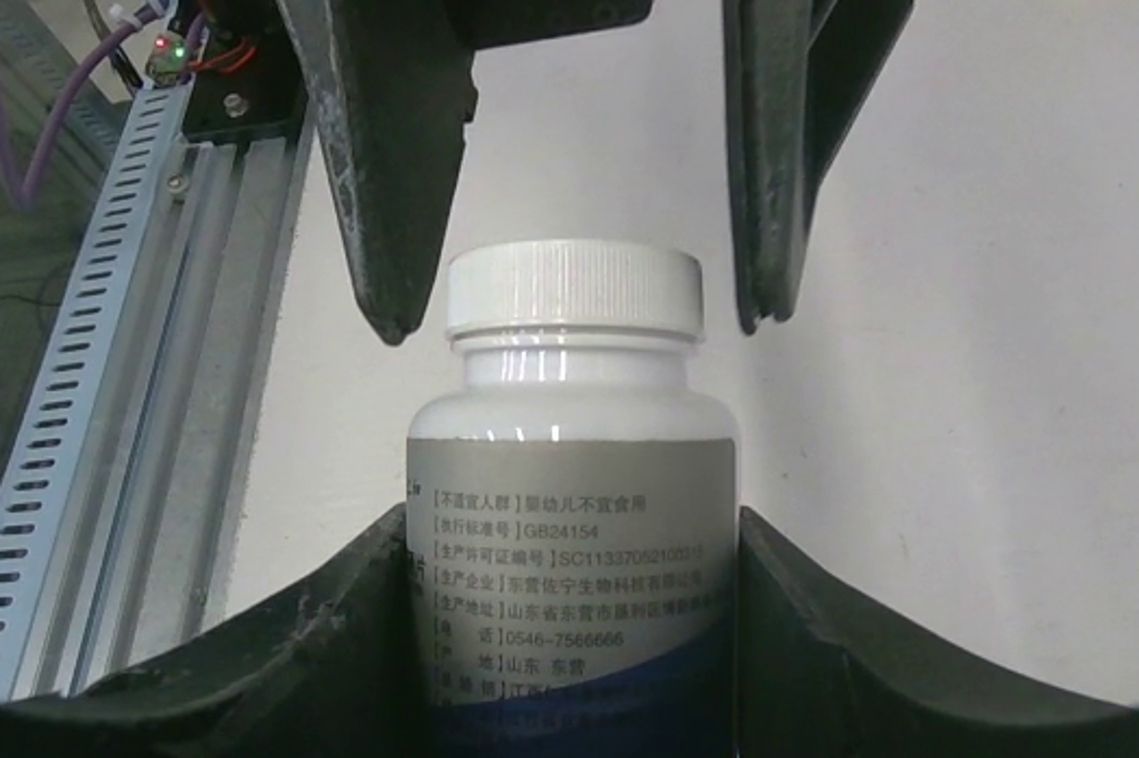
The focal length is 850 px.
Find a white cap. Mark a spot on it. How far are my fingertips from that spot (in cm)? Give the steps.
Where the fingertips would meet: pixel (575, 528), depth ≈ 14.9 cm
White cap: pixel (529, 281), depth ≈ 11.3 cm
Ahead = object depth - fingertip depth = 11.3 - 14.9 = -3.6 cm
Right of the fingertips ≈ -0.6 cm
Down from the fingertips ≈ -3.7 cm
Total distance = √(ahead² + right² + down²) = √((-3.6)² + (-0.6)² + (-3.7)²) = 5.2 cm
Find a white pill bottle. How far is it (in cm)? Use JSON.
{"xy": [572, 507], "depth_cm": 10.5}
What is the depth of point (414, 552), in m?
0.119
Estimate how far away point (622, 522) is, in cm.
10.6
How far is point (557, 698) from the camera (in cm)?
10.5
